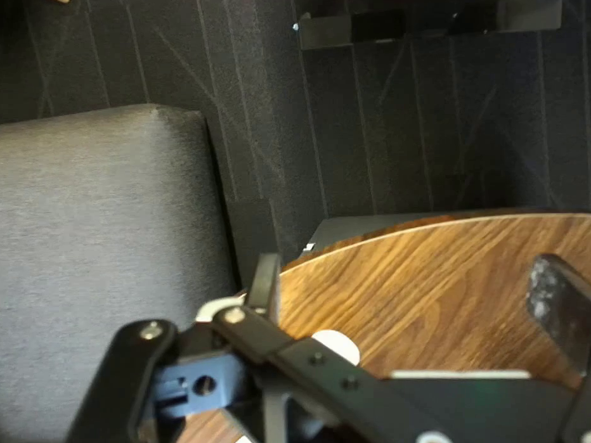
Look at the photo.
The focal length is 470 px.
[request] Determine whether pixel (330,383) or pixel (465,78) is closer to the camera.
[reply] pixel (330,383)
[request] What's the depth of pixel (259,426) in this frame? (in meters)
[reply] 0.10
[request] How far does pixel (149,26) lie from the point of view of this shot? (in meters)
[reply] 1.34
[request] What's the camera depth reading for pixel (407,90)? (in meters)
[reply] 1.24
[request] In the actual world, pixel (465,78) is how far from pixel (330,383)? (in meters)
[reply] 1.27
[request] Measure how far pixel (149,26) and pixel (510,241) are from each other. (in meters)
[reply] 1.31
